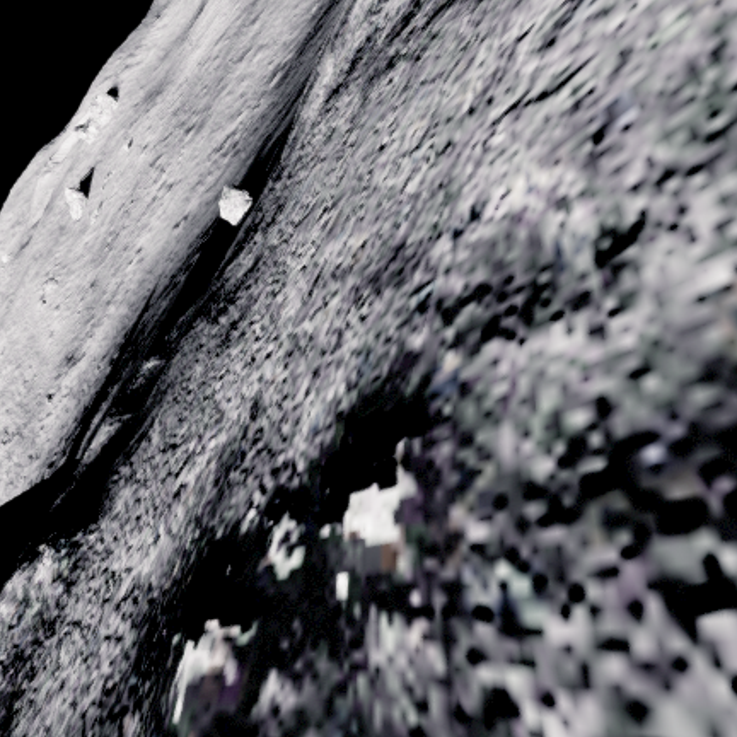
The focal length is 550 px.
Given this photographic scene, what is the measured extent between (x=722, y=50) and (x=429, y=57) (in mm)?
1039

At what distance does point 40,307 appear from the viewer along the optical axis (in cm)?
5212

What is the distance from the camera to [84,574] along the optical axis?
97.0 inches

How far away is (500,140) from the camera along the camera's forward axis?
1.09 meters

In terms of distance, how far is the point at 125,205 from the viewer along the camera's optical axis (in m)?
42.8

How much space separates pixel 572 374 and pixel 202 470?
1396 mm

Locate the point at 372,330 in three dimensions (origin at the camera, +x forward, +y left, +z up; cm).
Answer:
(122, -1, 9)

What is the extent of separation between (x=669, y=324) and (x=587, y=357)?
107mm

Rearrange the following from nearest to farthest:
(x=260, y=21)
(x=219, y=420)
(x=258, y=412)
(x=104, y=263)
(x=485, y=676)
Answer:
(x=485, y=676) < (x=258, y=412) < (x=219, y=420) < (x=260, y=21) < (x=104, y=263)

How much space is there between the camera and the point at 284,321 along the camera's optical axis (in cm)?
176

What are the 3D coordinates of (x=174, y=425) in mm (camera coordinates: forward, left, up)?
(2346, 832, -231)

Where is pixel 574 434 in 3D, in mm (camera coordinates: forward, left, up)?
(725, -260, -78)

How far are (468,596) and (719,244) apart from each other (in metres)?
0.54

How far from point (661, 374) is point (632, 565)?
219mm

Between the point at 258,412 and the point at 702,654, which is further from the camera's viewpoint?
the point at 258,412

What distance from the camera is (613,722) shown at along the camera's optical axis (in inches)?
22.6

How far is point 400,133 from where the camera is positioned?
1.55 metres

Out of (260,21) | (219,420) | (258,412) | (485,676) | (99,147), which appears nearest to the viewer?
(485,676)

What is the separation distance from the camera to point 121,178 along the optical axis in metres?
46.8

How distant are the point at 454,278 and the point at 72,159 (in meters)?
81.8

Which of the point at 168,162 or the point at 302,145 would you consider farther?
the point at 168,162

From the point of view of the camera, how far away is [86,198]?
176ft
